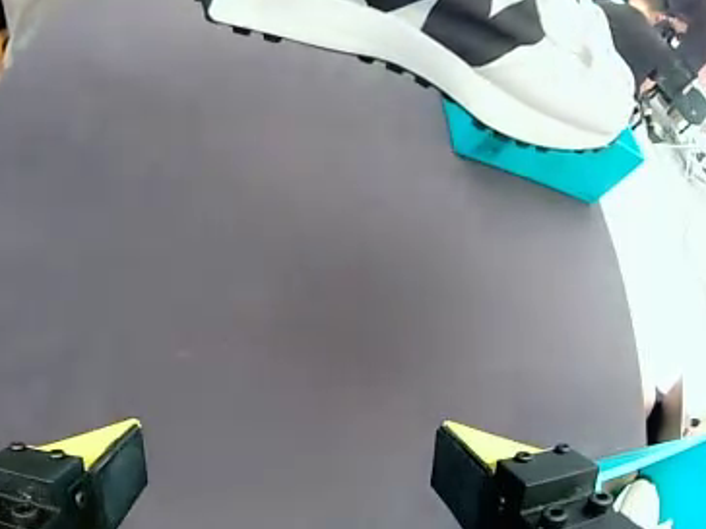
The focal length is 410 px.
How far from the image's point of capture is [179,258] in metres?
0.347

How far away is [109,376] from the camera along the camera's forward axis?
0.922 feet

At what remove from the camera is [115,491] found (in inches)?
3.02

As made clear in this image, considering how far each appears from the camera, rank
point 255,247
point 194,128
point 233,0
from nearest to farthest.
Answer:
point 233,0
point 255,247
point 194,128

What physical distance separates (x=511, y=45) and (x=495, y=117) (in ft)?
0.137

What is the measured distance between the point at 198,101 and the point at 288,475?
416 mm

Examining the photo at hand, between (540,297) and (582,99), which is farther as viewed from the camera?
(540,297)

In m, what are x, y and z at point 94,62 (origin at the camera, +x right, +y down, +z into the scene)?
(-0.330, -0.276, 0.413)

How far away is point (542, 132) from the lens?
0.660 feet

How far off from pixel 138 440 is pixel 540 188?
625 millimetres

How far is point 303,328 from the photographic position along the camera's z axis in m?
0.360

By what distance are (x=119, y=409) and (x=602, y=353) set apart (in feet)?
1.911

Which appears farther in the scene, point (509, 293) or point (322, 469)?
point (509, 293)

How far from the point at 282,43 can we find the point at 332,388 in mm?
483

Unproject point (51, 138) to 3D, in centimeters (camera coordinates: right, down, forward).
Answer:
(-32.9, -14.8, 34.9)

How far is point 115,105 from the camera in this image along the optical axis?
0.396 metres

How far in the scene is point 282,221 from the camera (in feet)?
1.314

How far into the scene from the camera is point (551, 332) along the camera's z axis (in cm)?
46.6

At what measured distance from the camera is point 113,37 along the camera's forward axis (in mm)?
443

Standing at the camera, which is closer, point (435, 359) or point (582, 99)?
point (582, 99)

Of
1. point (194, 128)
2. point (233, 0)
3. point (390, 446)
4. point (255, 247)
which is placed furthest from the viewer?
point (194, 128)

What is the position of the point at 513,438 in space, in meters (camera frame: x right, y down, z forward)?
(0.177, 0.182, 0.386)

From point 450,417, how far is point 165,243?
1.048ft
